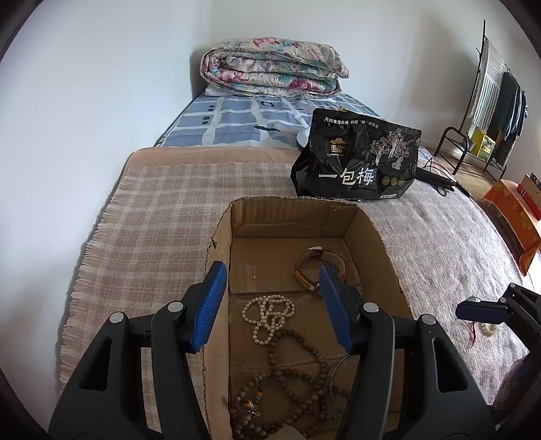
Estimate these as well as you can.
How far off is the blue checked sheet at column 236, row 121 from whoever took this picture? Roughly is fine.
approximately 613mm
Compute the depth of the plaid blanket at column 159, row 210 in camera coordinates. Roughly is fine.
approximately 290mm
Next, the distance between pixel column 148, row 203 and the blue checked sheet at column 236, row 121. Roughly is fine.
approximately 428mm
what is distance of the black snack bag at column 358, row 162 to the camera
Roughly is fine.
approximately 306mm
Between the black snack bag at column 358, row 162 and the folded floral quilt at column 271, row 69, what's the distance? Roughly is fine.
approximately 811mm
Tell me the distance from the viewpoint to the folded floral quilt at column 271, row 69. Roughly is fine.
approximately 824mm
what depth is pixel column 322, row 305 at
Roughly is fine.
approximately 208mm
